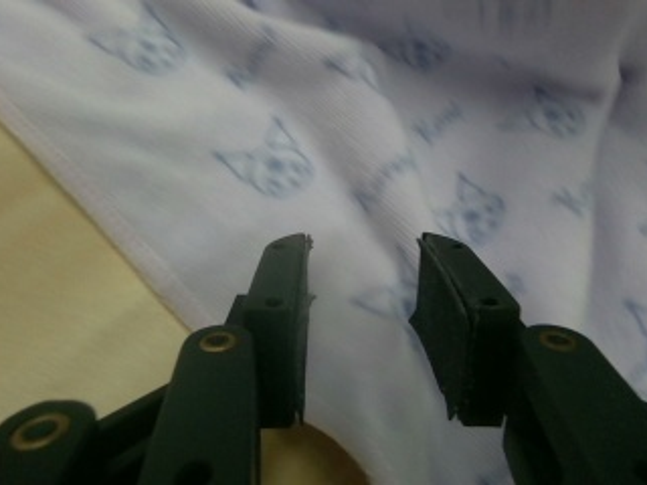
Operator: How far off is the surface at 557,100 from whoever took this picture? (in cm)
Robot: I'd estimate 17.2 centimeters.
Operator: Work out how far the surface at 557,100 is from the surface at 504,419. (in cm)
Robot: I'd say 14.2 centimeters.
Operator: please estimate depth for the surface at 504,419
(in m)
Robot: 0.077 meters from the camera.
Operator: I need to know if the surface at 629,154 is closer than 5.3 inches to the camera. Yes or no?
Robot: No.
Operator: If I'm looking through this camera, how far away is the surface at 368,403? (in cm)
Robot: Roughly 9.5 centimeters.
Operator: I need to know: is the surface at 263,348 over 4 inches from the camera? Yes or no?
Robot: No.
